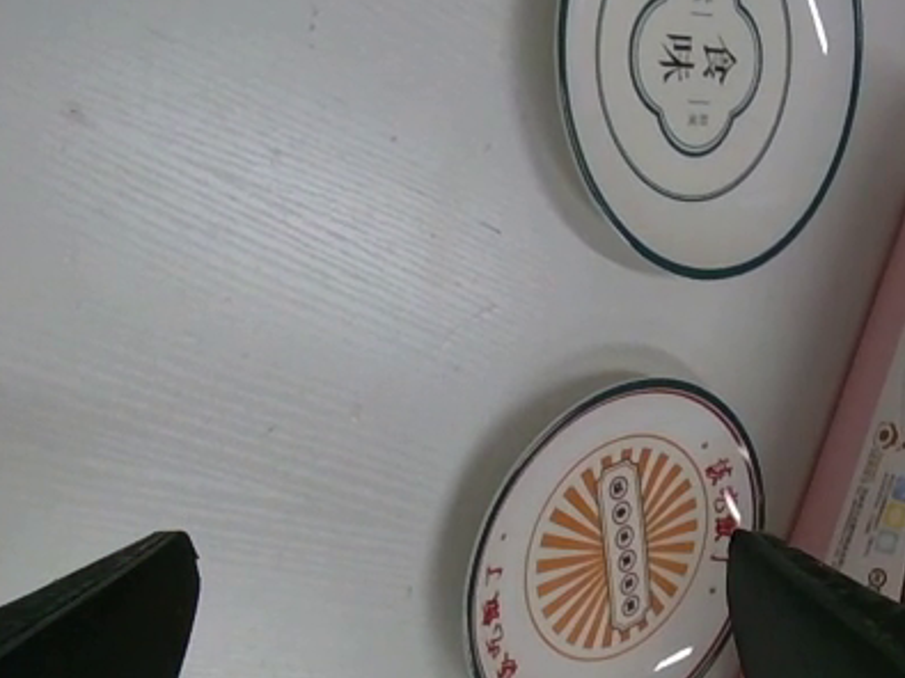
When the white plate near column 709, row 5 is dragged toward the photo's centre, which side of it trails, left or right?
right
To centre the white plate near column 709, row 5 in the photo, should the camera be panned left or right?
right
